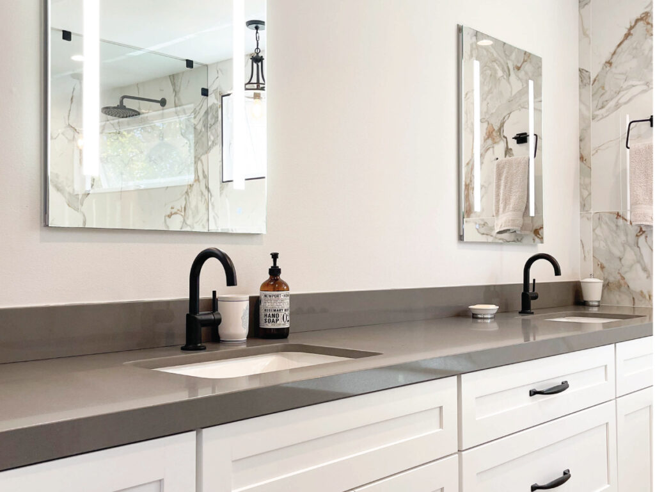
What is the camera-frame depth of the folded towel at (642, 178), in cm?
275.8
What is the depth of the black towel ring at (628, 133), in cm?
286.7
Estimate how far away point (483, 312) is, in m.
2.170
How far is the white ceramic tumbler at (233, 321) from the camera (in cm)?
150.3
